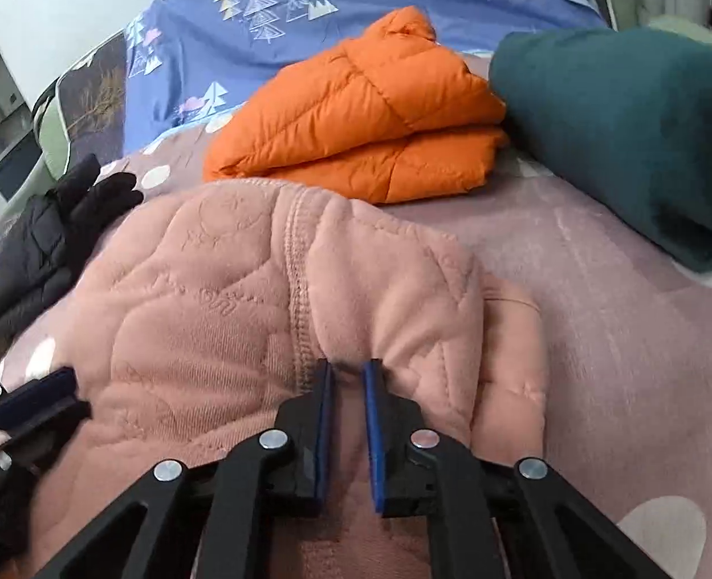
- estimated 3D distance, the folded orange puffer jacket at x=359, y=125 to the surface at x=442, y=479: 0.214 m.
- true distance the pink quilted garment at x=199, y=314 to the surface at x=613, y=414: 0.179 m.
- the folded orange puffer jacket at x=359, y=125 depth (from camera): 0.217 m.
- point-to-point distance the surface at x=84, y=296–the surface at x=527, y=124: 0.318 m.
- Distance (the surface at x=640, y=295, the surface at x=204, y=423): 0.218 m.
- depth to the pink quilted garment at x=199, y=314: 0.112 m.
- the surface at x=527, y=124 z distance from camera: 0.237 m.
